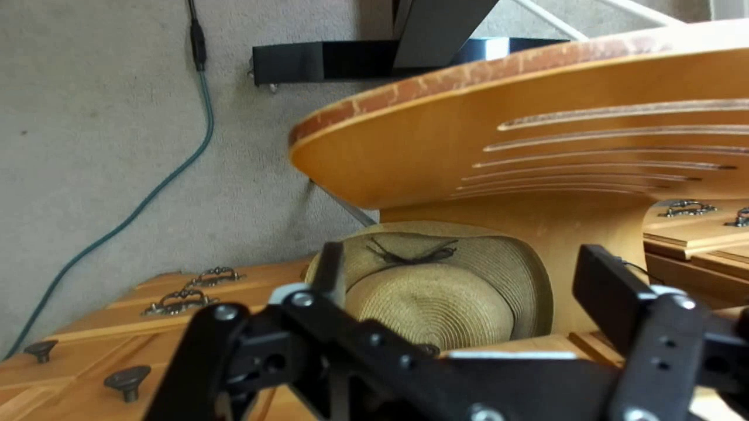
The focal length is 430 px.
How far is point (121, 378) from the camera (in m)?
0.32
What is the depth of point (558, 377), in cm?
9.0
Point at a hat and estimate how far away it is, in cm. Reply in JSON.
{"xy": [448, 279], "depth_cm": 47.1}
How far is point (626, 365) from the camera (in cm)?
8.4
